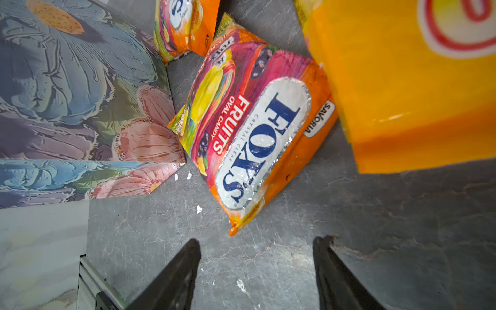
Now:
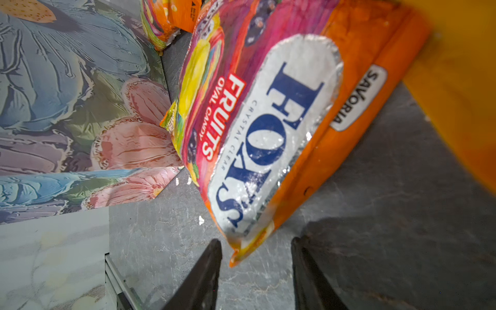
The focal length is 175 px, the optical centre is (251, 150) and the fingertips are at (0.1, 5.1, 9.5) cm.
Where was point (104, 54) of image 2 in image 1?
[122, 63]
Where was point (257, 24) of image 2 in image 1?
[260, 65]
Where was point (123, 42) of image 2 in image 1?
[136, 53]
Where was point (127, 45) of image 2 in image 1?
[139, 56]
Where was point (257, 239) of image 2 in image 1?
[252, 212]
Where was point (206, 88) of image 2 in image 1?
[218, 102]
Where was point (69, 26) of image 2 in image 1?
[94, 37]
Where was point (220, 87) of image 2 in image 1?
[231, 103]
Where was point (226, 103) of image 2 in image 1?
[235, 114]
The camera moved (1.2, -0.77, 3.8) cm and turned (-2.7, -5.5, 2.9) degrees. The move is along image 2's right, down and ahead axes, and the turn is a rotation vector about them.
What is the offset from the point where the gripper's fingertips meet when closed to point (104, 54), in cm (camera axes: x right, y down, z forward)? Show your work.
Same point in image 1: (122, 63)
Lens distortion: small
With the camera's turn undone = (122, 63) rotated by (2.7, 5.5, -2.9) degrees = (140, 65)
Parallax in x = 140 - 104 = 36 px
Pixels from centre = 140 - 251 = -111 px
Depth = (focal length * move right - pixels from centre * move ahead) / parallax = (175 * 1.2 - (-111) * 3.8) / 36 = (210 - (-421.8)) / 36 = 631.8 / 36 = 17.5 cm
Right of the camera ~ -14.9 cm
Down from the camera ~ -8.9 cm
Offset = (right, down, depth) - fingertips = (-14.9, -8.9, 17.5) - (0.1, 5.1, 9.5) = (-15.0, -14.0, 8.0) cm
Would closing now pinch that exact spot? no
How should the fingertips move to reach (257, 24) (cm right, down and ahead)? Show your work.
Same point in image 1: (260, 65)
Lens distortion: small
With the camera's turn undone = (260, 65) rotated by (2.7, 5.5, -2.9) degrees = (273, 53)
Parallax in y = 53 - 24 = 29 px
Pixels from centre = 53 - 150 = -97 px
Depth = (focal length * move down - pixels from centre * move ahead) / parallax = (175 * (-0.77) - (-97) * 3.8) / 29 = (-134.75 - (-368.6)) / 29 = 233.85 / 29 = 8.1 cm
Right of the camera ~ 0.3 cm
Down from the camera ~ -5.4 cm
Offset = (right, down, depth) - fingertips = (0.3, -5.4, 8.1) - (0.1, 5.1, 9.5) = (0.2, -10.5, -1.4) cm
Would closing now pinch that exact spot? no
